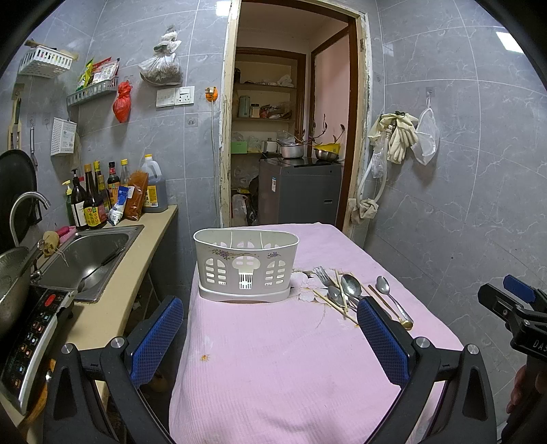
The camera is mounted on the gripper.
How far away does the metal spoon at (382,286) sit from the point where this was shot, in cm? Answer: approx. 41.9 cm
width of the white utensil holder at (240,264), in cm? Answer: approx. 17.4 cm
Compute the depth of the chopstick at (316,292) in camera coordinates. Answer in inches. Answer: approx. 16.8 in
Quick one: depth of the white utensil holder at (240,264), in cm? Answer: approx. 35.3 cm
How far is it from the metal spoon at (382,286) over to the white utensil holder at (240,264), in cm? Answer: approx. 31.8 cm
